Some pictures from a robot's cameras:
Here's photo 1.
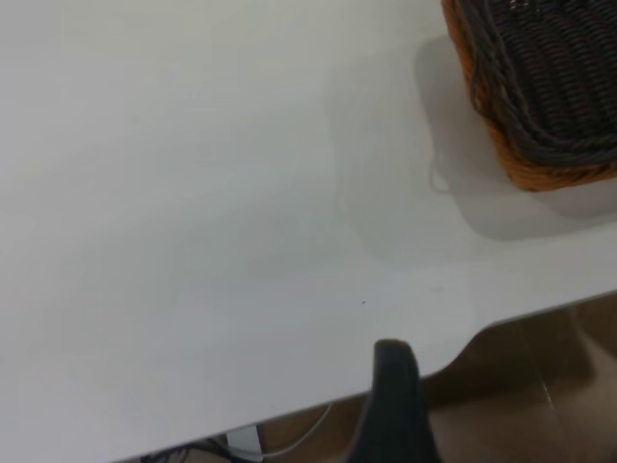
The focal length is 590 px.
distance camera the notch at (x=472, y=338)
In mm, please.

456

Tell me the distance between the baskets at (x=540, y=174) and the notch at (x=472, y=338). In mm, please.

137

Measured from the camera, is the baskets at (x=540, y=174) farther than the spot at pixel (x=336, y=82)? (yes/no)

No

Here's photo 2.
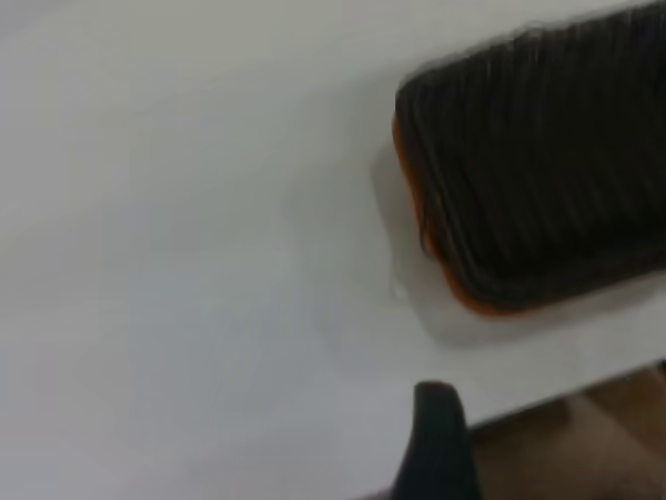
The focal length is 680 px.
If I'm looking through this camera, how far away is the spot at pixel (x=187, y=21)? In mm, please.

688

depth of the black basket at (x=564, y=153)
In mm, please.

581

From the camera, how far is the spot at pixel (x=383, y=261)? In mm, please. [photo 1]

482

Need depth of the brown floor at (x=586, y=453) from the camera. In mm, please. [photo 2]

1371

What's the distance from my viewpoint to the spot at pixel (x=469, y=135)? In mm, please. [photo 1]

517

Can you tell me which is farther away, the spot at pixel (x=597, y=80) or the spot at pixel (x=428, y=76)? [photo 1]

spot at pixel (x=428, y=76)

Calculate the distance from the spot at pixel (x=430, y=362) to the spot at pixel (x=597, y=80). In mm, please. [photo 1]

257

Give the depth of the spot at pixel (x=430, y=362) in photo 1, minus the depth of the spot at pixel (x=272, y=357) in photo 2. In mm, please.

-121

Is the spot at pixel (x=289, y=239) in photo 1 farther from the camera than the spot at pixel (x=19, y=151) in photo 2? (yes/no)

No

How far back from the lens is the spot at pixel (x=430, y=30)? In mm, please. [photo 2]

688

